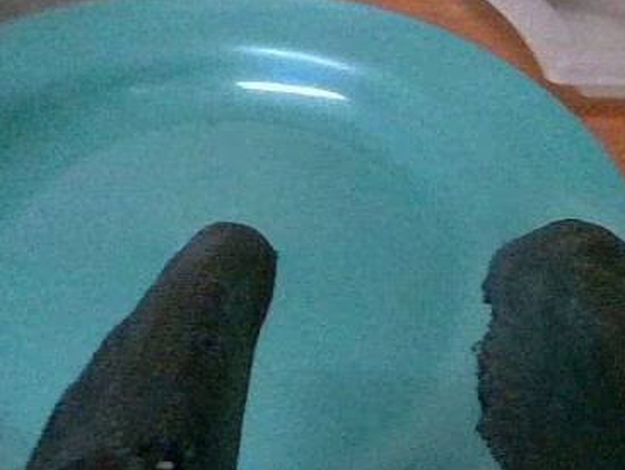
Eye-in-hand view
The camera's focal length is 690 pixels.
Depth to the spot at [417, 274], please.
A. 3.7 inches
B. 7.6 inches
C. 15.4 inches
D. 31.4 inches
B. 7.6 inches
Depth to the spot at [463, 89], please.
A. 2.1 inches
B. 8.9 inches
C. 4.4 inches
B. 8.9 inches
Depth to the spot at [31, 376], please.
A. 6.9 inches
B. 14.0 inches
A. 6.9 inches
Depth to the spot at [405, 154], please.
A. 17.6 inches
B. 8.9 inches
B. 8.9 inches
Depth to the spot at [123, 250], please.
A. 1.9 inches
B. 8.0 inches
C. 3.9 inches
B. 8.0 inches
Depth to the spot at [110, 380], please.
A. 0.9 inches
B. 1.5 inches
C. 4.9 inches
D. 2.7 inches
D. 2.7 inches
